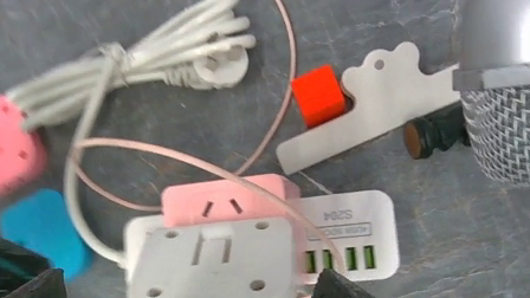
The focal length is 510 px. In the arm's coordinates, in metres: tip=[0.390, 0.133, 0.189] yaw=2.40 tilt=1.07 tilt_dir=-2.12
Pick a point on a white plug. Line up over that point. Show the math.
White plug: at (213, 282)
Going straight down, the gripper lands at: (232, 284)
Gap right in the picture ≈ -0.008 m
Gap up in the picture ≈ 0.001 m
Picture right, in the arm's axes = (cos(yaw), sin(yaw)) = (cos(2.40), sin(2.40)) = (-0.737, 0.675)
Picture up, in the arm's axes = (-sin(yaw), cos(yaw)) = (-0.675, -0.737)
Move = gap right × picture right + gap up × picture up = -0.008 × (-0.737, 0.675) + 0.001 × (-0.675, -0.737) = (0.005, -0.006) m
Goal = tip + move = (0.390, 0.133) + (0.005, -0.006) = (0.395, 0.127) m
Distance to move = √(0.005² + (-0.006)²) = 0.008 m
Already lined up (within 0.02 m)? 0.008 < 0.02, so yes
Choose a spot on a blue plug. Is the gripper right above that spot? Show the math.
Blue plug: at (36, 225)
Going straight down, the gripper lands at: (232, 284)
Gap right in the picture ≈ -0.169 m
Gap up in the picture ≈ 0.046 m
Picture right, in the arm's axes = (cos(yaw), sin(yaw)) = (cos(2.40), sin(2.40)) = (-0.737, 0.675)
Picture up, in the arm's axes = (-sin(yaw), cos(yaw)) = (-0.675, -0.737)
Move = gap right × picture right + gap up × picture up = -0.169 × (-0.737, 0.675) + 0.046 × (-0.675, -0.737) = (0.094, -0.148) m
Goal = tip + move = (0.390, 0.133) + (0.094, -0.148) = (0.484, -0.015) m
Distance to move = √(0.094² + (-0.148)²) = 0.175 m
Lined up (within 0.02 m)? 0.175 ≥ 0.02, so no
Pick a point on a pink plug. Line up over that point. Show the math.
Pink plug: at (4, 149)
Going straight down, the gripper lands at: (232, 284)
Gap right in the picture ≈ -0.199 m
Gap up in the picture ≈ 0.103 m
Picture right, in the arm's axes = (cos(yaw), sin(yaw)) = (cos(2.40), sin(2.40)) = (-0.737, 0.675)
Picture up, in the arm's axes = (-sin(yaw), cos(yaw)) = (-0.675, -0.737)
Move = gap right × picture right + gap up × picture up = -0.199 × (-0.737, 0.675) + 0.103 × (-0.675, -0.737) = (0.077, -0.210) m
Goal = tip + move = (0.390, 0.133) + (0.077, -0.210) = (0.467, -0.077) m
Distance to move = √(0.077² + (-0.210)²) = 0.224 m
Already lined up (within 0.02 m)? 0.224 ≥ 0.02, so no
